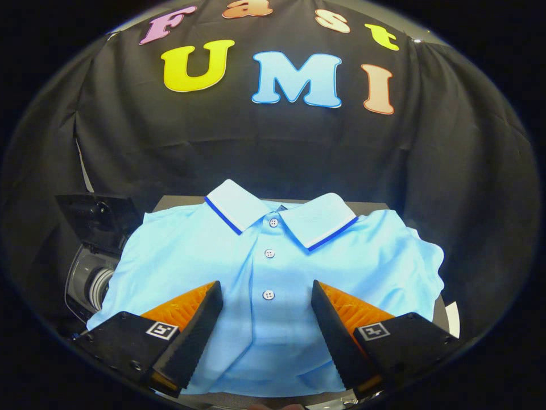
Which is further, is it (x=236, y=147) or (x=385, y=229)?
(x=236, y=147)

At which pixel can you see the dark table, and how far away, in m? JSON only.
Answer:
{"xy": [176, 200], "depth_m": 0.263}

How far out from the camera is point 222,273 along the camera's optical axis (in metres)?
0.15

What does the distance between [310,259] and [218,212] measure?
11.7 cm

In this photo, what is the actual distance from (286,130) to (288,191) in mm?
326

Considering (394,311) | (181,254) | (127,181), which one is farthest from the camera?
(127,181)

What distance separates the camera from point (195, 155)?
745mm

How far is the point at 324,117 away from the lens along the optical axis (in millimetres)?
679

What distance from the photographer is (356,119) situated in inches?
26.74

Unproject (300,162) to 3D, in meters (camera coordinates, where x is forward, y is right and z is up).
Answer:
(0.797, 0.121, 0.218)

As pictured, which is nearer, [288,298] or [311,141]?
[288,298]

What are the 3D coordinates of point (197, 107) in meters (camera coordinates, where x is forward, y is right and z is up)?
(0.632, -0.314, 0.472)

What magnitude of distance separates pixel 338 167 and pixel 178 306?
860mm

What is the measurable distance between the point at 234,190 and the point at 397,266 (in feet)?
0.69

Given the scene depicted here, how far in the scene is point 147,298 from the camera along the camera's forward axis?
0.368 feet

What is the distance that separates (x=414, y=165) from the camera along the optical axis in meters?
0.68

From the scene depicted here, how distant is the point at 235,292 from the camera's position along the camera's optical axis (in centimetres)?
13.2

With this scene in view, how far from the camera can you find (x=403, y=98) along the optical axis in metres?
0.58

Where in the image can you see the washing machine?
(94, 256)

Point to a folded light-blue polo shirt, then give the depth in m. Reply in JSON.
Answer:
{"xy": [267, 273], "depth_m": 0.153}
